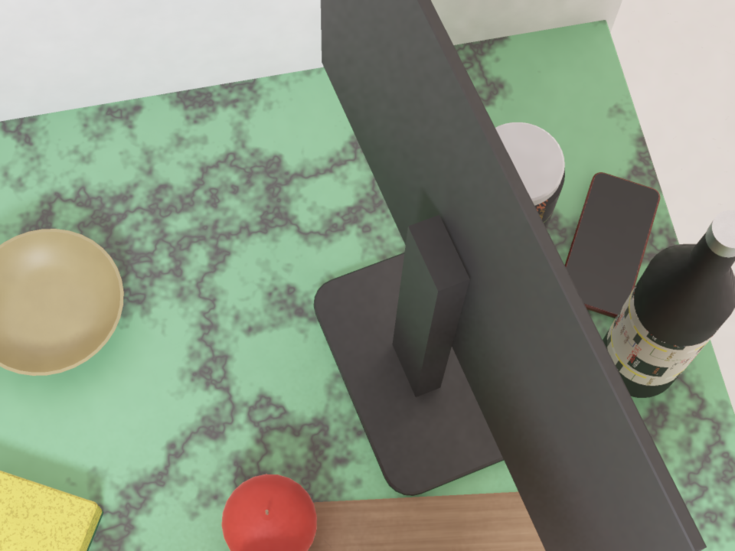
Find the distance between the spot at (79, 281) and the monitor seen at (477, 308). -> About 0.446 m.
Are the camera and the phone seen at (611, 241) separated by more than 0.57 m? (Y/N) -> Y.
Does the monitor seen at (477, 308) sit beyond the 2 m mark from the camera? (Y/N) -> N.
Checking: how far is the spot at (392, 488) from the bowl seen at (55, 301)? -> About 0.362 m.
What is the depth value of the bowl seen at (55, 301)? -> About 1.185 m.
Between the bottle seen at (674, 310) and the spot at (374, 449), which is nearer the lens? -> The bottle seen at (674, 310).
Between the spot at (484, 231) and the phone seen at (611, 241), how far is it? -> About 0.419 m.
